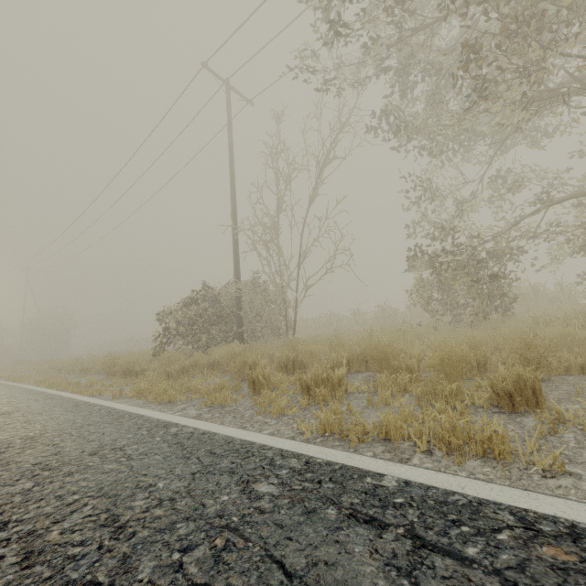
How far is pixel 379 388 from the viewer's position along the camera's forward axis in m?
3.65

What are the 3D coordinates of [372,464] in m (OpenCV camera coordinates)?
(0.42, 0.90, 1.54)

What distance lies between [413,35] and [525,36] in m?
2.91

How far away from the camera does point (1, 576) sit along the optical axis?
0.95m

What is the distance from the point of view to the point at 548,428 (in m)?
2.10

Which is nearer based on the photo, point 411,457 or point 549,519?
point 549,519

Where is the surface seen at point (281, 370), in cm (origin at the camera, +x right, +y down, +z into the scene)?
(-22, 149, 566)

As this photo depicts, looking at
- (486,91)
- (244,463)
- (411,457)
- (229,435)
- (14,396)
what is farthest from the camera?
(14,396)

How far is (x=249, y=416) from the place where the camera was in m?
3.19

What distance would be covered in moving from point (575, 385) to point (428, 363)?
129cm

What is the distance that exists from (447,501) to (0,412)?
5.43 metres

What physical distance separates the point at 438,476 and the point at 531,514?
370 millimetres

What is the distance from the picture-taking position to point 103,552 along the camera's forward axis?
1.02 meters

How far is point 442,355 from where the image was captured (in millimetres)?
2926

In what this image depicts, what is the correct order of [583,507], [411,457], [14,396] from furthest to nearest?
[14,396] → [411,457] → [583,507]

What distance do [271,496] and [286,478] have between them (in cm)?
18

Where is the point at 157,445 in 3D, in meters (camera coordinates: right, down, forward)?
(-0.98, 1.10, 2.11)

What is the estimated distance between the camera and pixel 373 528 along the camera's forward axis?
1032mm

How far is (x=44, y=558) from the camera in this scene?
3.32 feet

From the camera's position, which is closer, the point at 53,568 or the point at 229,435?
the point at 53,568

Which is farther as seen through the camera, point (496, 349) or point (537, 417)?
point (496, 349)

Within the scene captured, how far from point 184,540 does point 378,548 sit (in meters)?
0.67

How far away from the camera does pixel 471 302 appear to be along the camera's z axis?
33.6 ft
